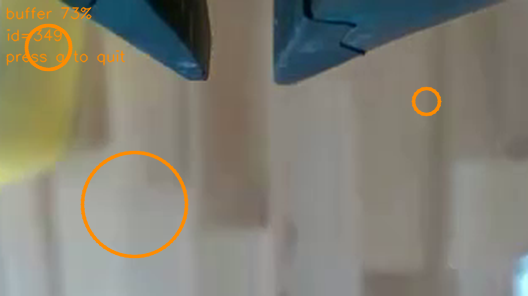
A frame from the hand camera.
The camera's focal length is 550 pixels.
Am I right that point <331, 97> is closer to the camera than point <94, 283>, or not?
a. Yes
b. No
a
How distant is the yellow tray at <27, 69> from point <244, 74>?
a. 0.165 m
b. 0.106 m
b
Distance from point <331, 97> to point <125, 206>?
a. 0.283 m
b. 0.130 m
b
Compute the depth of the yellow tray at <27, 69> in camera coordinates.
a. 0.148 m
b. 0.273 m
b
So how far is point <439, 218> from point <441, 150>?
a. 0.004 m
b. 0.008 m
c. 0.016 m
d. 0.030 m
d
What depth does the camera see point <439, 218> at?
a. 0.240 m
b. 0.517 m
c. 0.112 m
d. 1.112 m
a
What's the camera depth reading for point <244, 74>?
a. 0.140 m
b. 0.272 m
b
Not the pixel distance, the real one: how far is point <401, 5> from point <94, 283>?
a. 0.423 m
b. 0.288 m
b
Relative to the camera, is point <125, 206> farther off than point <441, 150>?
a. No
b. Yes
b
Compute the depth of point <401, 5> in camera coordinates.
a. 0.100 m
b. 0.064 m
b
